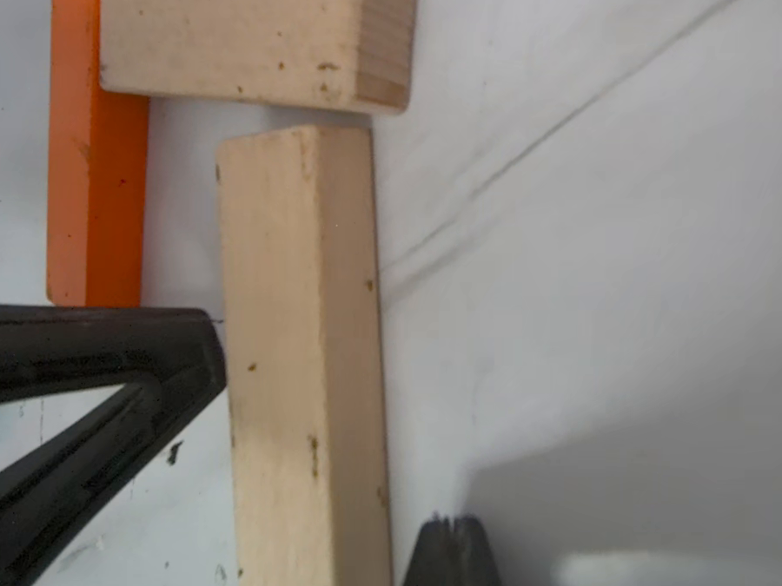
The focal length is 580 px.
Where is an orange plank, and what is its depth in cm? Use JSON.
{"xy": [98, 122], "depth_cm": 14.7}
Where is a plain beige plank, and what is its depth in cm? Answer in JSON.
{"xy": [261, 14], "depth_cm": 10.2}
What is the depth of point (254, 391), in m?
0.106
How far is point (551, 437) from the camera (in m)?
0.088
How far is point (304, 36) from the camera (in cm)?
9.5
